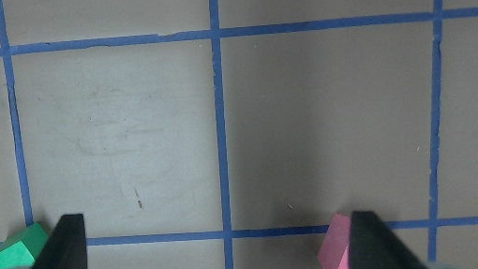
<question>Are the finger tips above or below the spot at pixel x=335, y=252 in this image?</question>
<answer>above</answer>
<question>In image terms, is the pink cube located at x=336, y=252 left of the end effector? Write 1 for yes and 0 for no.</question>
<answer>0</answer>
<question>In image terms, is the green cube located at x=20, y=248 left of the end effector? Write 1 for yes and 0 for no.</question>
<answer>1</answer>
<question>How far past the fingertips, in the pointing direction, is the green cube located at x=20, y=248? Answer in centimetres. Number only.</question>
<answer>30.6</answer>
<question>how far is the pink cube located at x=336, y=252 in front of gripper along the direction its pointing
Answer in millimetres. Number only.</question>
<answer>297</answer>
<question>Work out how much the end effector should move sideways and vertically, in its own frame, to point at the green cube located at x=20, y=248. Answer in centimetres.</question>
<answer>20.8 left / 18.4 down</answer>
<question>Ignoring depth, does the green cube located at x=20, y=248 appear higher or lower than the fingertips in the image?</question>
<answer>lower</answer>
